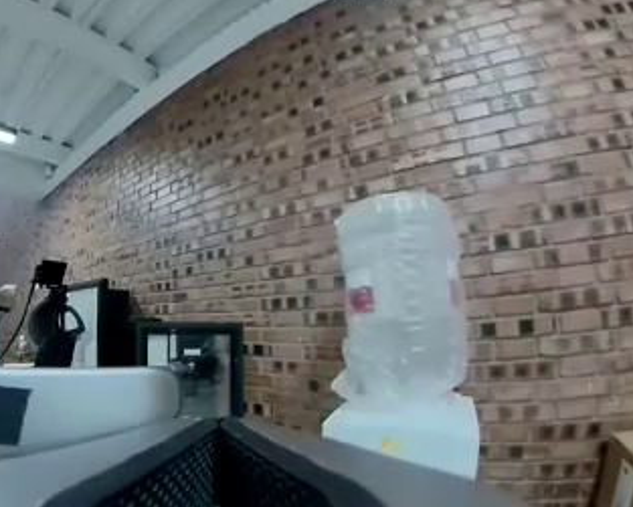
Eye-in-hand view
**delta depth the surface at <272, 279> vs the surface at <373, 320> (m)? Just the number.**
0.533

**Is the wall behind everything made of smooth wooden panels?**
No, it's brick.

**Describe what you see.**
A large clear water bottle sits on a white dispenser in front of a brick wall, with dark-framed items and black equipment to the left under a white ceiling.

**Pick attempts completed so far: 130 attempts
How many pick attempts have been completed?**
130 attempts have been completed so far.

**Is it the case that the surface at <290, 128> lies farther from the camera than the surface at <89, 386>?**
yes

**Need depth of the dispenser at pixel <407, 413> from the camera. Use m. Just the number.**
0.560

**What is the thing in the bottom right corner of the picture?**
Part of a brown box.

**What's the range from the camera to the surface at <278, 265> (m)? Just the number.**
1.144

